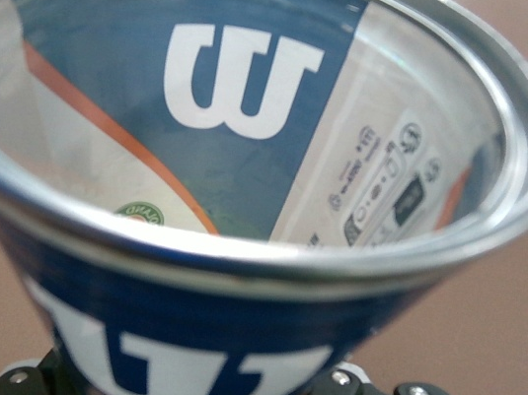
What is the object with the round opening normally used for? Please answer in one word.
Storage
How far is the can at <203, 208> displaced sideways from the gripper fingers?
0.4 cm right
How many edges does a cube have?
A cube has twelve edges.
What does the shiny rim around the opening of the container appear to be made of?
Silver-coloured metal
Approach-axis distance from fingertips to the can at <203, 208>, please.
Approx. 3.5 cm
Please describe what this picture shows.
The picture shows a close view into an open, transparent cylindrical can with a metal rim and a blue, white and orange label, set against a brownish surface.
